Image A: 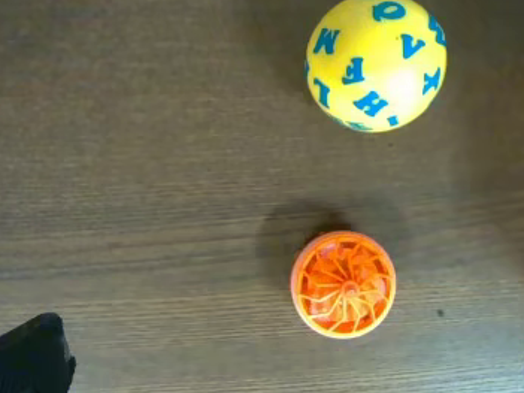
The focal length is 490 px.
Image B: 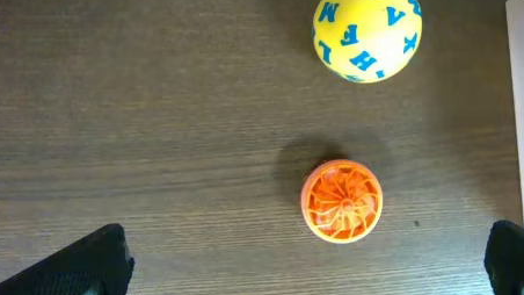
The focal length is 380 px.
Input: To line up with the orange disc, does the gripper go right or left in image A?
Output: right
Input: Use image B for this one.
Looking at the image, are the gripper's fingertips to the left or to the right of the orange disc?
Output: left
